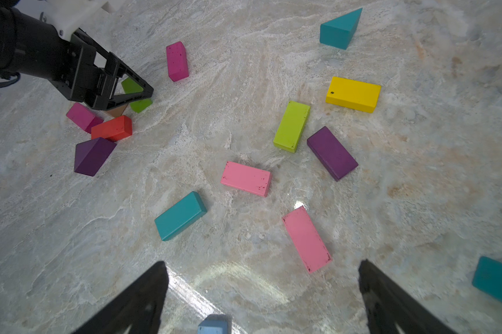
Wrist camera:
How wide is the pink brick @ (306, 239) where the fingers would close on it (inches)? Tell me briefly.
From the image, the width of the pink brick @ (306, 239) is estimated at 1.1 inches.
